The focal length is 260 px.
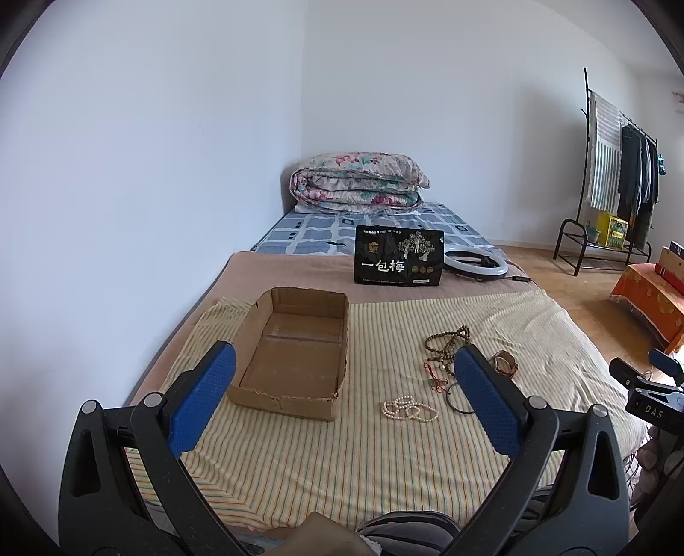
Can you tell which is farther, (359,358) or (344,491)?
(359,358)

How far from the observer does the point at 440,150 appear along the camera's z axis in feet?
5.398

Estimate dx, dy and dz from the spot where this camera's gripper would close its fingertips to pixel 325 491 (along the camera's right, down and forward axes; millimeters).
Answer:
(-21, 229, 100)

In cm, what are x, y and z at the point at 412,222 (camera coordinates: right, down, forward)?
(34.7, -23.8, 128.4)

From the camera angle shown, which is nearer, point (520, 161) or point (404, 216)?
point (404, 216)

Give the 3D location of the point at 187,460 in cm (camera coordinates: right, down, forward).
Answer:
(-21.0, 25.6, 23.8)

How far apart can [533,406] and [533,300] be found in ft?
2.295

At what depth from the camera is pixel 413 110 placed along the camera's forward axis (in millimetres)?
1528

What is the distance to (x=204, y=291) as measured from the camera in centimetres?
63.1

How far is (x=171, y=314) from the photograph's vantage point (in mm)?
480

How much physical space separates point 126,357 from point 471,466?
0.568 m

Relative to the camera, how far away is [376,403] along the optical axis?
1.181 feet

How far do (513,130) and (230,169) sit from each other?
1.987 metres

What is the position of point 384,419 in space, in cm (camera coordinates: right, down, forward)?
(6.0, 21.5, 33.3)

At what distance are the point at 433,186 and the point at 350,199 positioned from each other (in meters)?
0.777

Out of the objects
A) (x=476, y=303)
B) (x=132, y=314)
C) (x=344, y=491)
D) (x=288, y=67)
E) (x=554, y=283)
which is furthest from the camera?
(x=554, y=283)

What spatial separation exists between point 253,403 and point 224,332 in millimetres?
205

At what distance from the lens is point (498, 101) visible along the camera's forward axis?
4.665ft

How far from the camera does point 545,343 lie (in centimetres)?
44.2

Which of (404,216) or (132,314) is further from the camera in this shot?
(404,216)

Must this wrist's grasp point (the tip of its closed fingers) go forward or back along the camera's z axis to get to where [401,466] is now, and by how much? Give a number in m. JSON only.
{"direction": "forward", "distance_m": 0.131}

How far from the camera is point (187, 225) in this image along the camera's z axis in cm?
53.5

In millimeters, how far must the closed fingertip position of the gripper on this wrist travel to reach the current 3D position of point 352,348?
354

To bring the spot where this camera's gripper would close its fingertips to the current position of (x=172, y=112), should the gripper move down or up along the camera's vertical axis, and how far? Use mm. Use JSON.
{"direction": "up", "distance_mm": 366}

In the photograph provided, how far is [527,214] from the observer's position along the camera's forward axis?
1.792 meters

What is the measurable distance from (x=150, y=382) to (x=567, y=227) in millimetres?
2636

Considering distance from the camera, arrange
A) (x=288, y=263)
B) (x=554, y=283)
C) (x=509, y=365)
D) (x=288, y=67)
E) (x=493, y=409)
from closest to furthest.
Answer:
(x=493, y=409)
(x=509, y=365)
(x=288, y=263)
(x=288, y=67)
(x=554, y=283)
